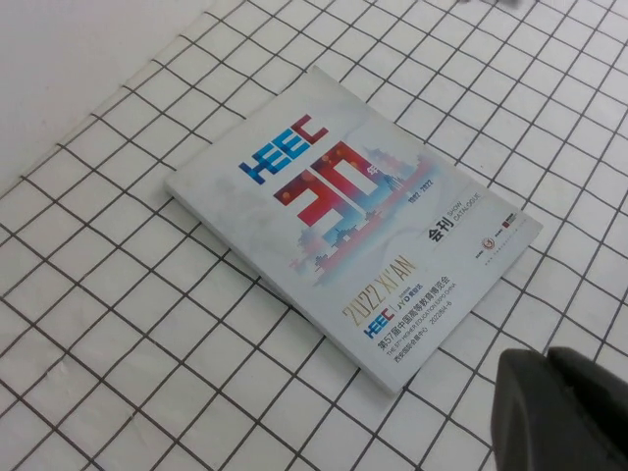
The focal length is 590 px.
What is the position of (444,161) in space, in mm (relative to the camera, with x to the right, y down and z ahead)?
(134, -80, 612)

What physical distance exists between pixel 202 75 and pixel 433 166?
28.1 cm

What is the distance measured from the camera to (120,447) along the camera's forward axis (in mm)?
453

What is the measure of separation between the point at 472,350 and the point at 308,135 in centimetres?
27.2

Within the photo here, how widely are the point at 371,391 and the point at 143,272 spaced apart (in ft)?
0.752

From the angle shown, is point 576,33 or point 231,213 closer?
point 231,213

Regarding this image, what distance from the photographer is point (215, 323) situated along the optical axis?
51.4 centimetres

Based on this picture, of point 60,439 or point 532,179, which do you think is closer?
point 60,439

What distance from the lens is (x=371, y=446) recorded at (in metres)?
0.466

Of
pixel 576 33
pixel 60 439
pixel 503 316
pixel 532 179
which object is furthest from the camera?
pixel 576 33

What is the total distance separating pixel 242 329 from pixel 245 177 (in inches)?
6.20

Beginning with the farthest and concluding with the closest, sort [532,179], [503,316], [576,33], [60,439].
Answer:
[576,33], [532,179], [503,316], [60,439]

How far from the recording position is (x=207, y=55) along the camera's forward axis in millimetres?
688

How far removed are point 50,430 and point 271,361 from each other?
178 mm

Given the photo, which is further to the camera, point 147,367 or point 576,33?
point 576,33

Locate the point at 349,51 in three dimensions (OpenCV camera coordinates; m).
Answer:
(0.041, -0.224, 0.708)

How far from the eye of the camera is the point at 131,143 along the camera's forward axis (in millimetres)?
614

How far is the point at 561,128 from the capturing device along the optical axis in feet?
2.174

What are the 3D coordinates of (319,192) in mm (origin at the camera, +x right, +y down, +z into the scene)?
(4, -45, 579)

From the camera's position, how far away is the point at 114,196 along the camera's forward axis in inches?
22.74

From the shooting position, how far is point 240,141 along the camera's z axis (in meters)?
0.607

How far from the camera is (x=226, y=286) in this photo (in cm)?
53.4

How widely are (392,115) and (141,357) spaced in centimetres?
37.0
